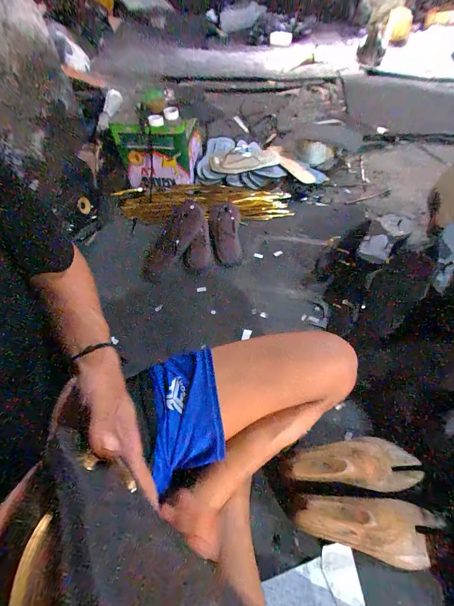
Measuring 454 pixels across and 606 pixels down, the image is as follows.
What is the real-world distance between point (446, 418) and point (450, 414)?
0.010m

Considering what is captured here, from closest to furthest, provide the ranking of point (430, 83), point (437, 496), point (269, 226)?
1. point (437, 496)
2. point (269, 226)
3. point (430, 83)

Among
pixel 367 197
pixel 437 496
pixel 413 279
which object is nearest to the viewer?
pixel 437 496

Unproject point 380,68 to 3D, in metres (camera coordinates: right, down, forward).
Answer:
(0.852, -1.306, 1.553)

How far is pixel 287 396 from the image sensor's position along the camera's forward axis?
42.7 centimetres

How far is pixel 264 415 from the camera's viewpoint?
0.429 meters

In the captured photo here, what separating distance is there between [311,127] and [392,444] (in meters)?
1.366

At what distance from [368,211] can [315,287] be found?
401 millimetres

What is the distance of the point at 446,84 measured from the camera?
1420mm

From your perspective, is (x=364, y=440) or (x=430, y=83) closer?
(x=364, y=440)

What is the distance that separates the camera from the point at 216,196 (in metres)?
0.925

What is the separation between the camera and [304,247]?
0.815 metres

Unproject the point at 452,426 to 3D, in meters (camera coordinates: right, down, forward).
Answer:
(0.382, 0.209, 0.473)

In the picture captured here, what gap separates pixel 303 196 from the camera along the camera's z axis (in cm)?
101.0

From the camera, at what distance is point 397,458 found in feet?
1.624

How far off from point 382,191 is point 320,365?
83.4 cm

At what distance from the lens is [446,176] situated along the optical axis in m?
0.912

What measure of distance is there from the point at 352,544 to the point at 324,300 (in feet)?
1.509

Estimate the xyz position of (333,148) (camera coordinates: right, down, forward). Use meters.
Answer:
(0.397, -0.575, 1.043)

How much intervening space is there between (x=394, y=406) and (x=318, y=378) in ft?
0.735

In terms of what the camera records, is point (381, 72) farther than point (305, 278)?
Yes

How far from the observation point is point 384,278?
649mm

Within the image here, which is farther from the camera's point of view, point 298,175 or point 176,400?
point 298,175
